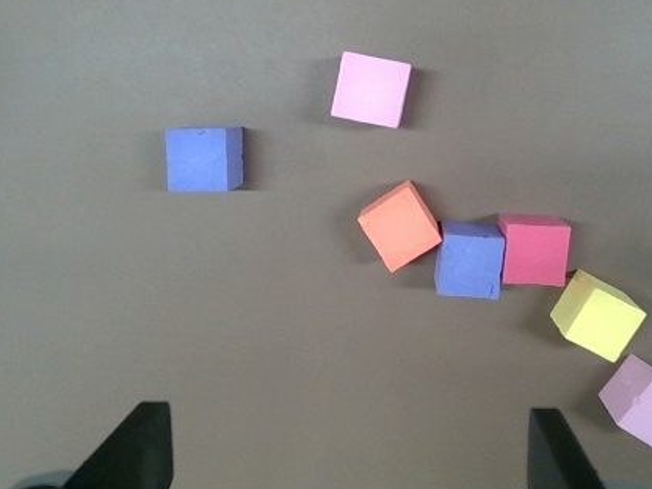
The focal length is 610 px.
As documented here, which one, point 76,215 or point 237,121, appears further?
point 76,215

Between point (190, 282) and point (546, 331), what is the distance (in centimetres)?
39.0

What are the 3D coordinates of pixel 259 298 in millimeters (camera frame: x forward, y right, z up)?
(675, -71, -58)

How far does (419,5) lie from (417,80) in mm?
73

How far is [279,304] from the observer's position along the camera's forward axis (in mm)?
674

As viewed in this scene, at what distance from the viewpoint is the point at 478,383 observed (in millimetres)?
667

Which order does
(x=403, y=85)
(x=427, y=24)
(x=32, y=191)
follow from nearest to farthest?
(x=403, y=85) < (x=427, y=24) < (x=32, y=191)

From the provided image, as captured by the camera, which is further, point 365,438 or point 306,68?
point 365,438

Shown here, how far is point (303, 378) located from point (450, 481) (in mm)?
209

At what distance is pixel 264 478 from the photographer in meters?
0.728

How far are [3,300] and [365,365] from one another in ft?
1.339

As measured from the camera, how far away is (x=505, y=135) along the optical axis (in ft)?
1.967

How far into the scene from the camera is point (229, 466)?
72.9cm

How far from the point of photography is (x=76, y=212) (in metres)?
0.678

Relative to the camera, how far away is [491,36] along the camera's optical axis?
578mm

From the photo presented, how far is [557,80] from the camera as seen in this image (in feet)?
1.901

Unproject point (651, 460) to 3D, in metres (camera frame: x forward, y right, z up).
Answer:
(0.663, 0.367, -0.245)

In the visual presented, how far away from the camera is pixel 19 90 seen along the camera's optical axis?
0.653 meters

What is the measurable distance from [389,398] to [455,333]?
0.349ft

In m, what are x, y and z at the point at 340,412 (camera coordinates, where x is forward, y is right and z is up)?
(0.696, 0.018, -0.189)

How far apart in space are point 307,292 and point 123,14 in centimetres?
34.1

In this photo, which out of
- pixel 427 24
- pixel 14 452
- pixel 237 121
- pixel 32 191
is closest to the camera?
pixel 427 24

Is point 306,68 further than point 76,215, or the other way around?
point 76,215
